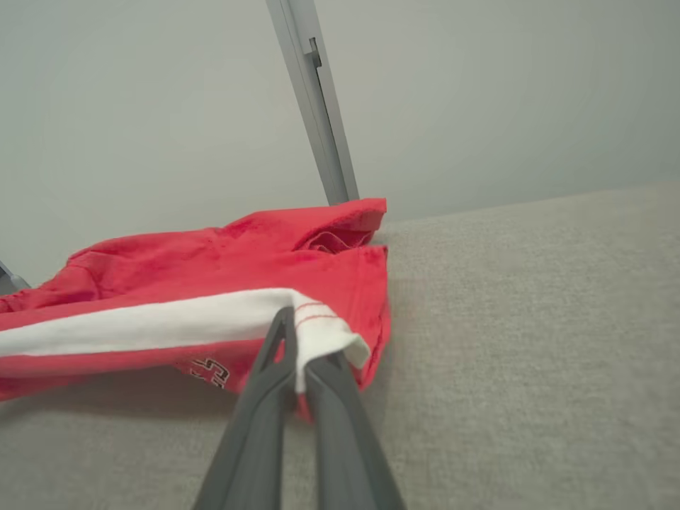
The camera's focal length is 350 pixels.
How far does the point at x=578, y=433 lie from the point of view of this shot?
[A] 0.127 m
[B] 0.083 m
[A] 0.127 m
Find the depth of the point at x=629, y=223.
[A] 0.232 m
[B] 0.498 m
[A] 0.232 m
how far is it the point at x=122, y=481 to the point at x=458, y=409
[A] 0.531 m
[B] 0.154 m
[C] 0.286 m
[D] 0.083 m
[B] 0.154 m
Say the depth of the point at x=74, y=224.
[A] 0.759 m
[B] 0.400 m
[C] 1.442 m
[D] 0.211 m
[A] 0.759 m
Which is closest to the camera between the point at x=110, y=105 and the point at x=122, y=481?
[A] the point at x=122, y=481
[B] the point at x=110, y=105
[A] the point at x=122, y=481
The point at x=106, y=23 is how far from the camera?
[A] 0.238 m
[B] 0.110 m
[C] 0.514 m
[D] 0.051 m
[C] 0.514 m
